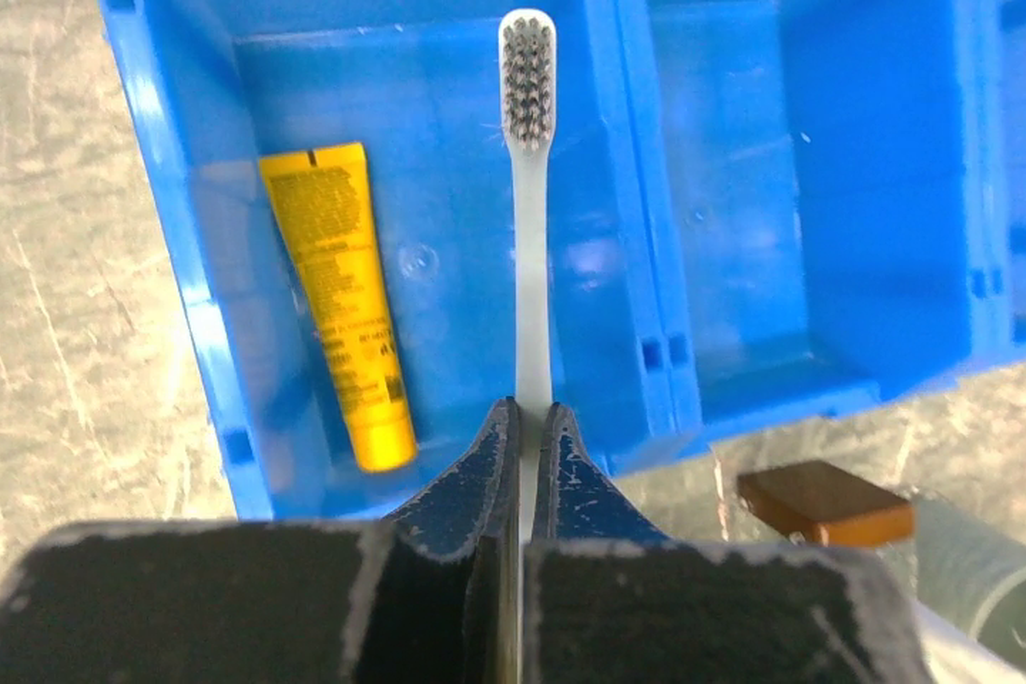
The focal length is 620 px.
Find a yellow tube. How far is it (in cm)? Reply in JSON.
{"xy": [341, 299], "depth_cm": 27.4}
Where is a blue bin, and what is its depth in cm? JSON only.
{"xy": [761, 255], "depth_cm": 35.5}
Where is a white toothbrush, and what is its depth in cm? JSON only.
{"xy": [533, 255], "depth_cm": 12.8}
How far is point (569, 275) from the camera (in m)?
0.290
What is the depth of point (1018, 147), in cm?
38.0
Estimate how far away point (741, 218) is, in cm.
34.9
